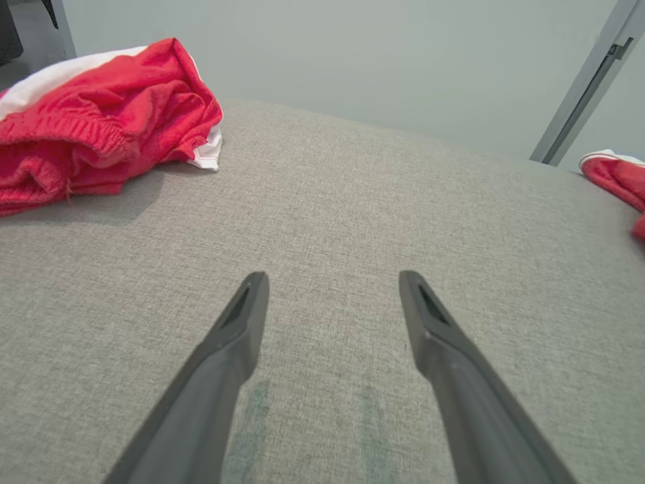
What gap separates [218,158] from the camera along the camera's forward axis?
261 millimetres

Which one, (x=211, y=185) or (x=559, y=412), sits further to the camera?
(x=211, y=185)

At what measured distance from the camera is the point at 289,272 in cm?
18.7

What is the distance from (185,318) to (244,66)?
0.59 metres

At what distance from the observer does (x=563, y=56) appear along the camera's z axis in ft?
1.65

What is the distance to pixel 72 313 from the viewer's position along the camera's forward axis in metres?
0.16

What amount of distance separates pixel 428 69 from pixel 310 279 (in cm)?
52.9

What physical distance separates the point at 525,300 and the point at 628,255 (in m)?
0.12

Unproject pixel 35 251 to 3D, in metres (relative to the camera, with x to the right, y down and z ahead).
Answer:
(-0.155, 0.005, 0.182)

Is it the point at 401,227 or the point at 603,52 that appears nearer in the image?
the point at 401,227

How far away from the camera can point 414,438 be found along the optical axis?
0.14m

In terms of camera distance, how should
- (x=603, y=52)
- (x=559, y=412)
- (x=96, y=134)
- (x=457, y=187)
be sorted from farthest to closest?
(x=603, y=52) → (x=457, y=187) → (x=96, y=134) → (x=559, y=412)

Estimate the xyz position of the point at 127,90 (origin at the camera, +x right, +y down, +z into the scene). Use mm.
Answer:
(-125, -97, 213)

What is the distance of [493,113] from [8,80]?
6.072 ft

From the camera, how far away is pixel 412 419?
140 millimetres

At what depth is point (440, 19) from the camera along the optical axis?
1.662 ft

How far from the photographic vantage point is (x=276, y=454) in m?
0.13

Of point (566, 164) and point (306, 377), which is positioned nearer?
point (306, 377)

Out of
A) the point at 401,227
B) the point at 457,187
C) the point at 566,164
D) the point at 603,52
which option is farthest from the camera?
the point at 566,164

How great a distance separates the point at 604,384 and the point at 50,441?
24.4cm

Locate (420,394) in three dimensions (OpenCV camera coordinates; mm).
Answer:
(44, 68, 147)

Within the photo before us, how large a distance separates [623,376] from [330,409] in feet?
0.51

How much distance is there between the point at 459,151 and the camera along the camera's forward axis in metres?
0.36
